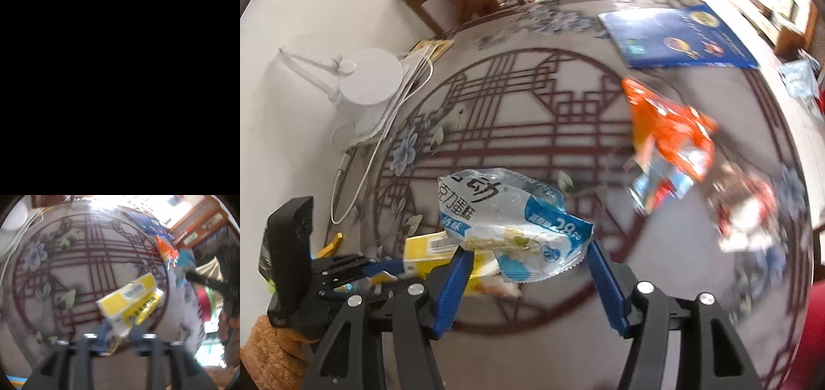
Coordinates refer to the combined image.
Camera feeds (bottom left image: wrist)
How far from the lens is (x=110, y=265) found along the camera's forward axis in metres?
0.187

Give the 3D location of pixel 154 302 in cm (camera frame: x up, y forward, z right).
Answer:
(-1.1, 15.6, 6.0)

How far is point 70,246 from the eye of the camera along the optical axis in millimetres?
162

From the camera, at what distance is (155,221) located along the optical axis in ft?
1.319

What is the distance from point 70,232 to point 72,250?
0.252ft

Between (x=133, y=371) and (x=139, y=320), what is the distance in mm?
114

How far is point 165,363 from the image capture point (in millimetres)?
166

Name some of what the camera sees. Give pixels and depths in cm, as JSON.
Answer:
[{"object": "table cloth", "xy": [74, 258], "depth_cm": 16.0}, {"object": "yellow carton", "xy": [129, 303], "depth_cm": 12.9}]

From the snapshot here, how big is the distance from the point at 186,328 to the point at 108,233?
38.3cm

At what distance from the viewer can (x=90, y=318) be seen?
0.466 feet

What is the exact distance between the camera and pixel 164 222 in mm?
1821

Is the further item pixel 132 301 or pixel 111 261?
pixel 111 261

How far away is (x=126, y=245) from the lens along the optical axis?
22.7cm

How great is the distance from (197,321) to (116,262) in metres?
0.399

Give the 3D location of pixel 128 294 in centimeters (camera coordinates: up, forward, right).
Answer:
(0.3, 13.3, 1.2)

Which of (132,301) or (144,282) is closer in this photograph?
(132,301)

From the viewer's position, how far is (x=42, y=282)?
12.2 centimetres
